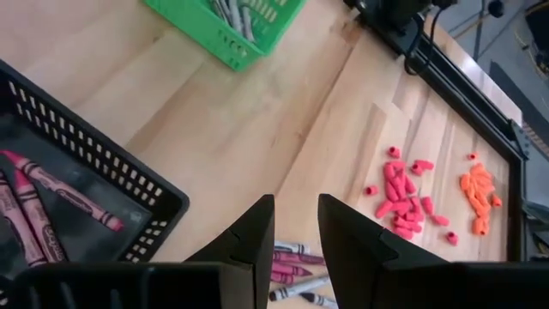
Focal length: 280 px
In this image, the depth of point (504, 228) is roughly 0.452 m.
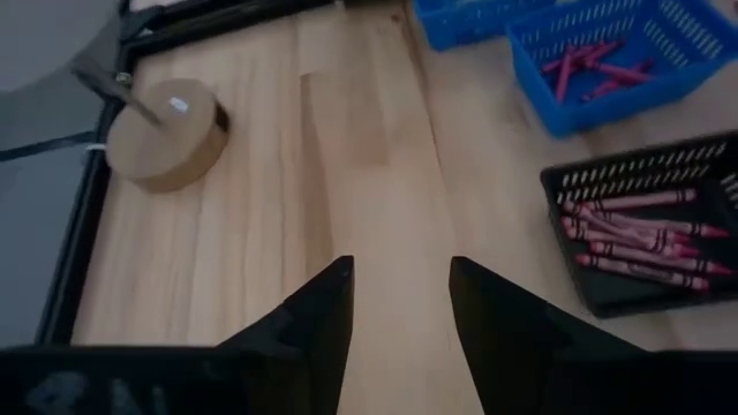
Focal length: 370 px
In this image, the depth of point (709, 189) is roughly 0.295 m.
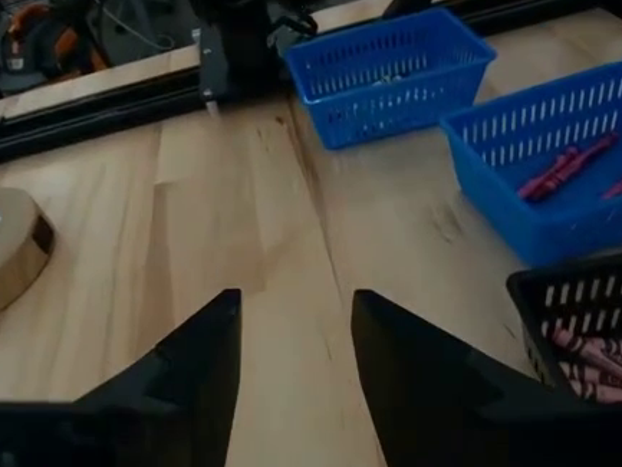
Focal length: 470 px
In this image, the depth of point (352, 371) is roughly 0.266 m.
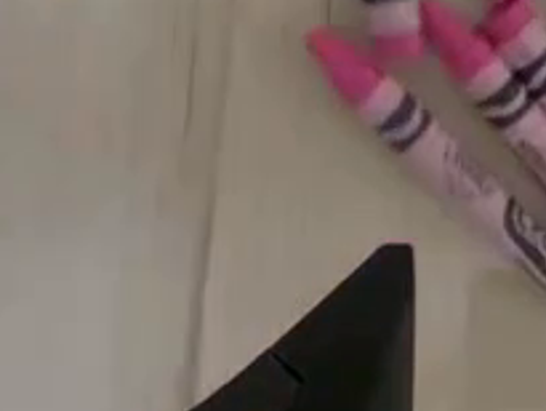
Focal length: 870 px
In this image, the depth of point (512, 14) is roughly 0.132 m.
